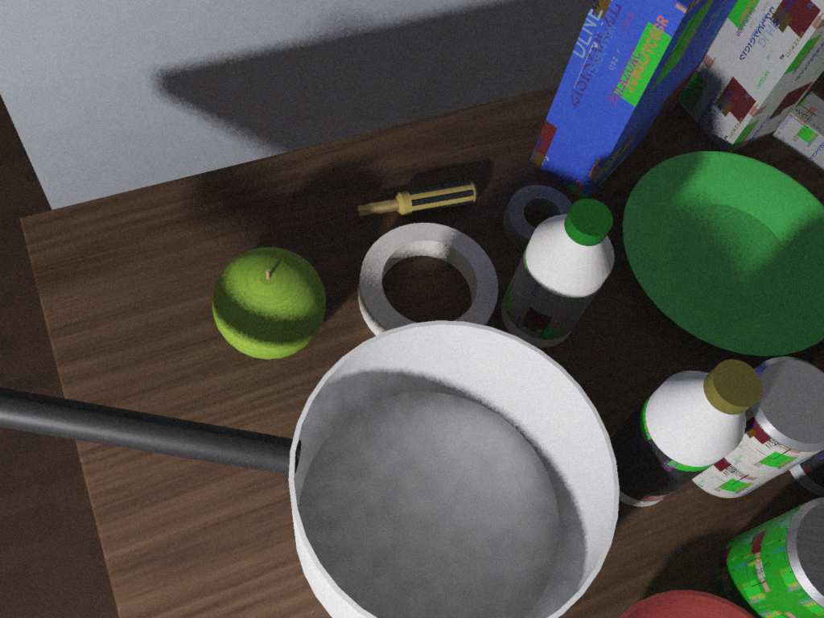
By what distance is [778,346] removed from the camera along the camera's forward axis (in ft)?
2.27

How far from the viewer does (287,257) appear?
2.032 ft

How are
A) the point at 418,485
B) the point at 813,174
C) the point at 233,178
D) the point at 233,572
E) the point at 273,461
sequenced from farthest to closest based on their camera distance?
the point at 813,174 → the point at 233,178 → the point at 418,485 → the point at 233,572 → the point at 273,461

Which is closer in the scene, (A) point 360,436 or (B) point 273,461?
(B) point 273,461

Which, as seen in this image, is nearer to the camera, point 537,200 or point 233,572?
point 233,572

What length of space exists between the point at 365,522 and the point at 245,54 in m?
0.64

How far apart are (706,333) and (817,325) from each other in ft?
0.33

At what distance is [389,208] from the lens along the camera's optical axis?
2.356 feet

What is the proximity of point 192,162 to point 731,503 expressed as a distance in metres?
0.82

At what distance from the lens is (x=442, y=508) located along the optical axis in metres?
0.62

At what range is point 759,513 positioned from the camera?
64.9 centimetres

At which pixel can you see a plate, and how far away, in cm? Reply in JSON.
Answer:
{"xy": [730, 252], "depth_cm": 75.1}

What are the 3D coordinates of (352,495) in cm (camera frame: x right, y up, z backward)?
(-4.2, -13.3, -61.4)

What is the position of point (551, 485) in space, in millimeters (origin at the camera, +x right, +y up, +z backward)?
(103, -130, -635)

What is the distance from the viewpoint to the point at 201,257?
69.0 cm

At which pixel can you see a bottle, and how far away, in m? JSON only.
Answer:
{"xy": [559, 274], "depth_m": 0.599}

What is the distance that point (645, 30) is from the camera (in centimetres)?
59.7

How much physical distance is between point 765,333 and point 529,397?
0.24 m

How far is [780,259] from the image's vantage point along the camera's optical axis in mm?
754
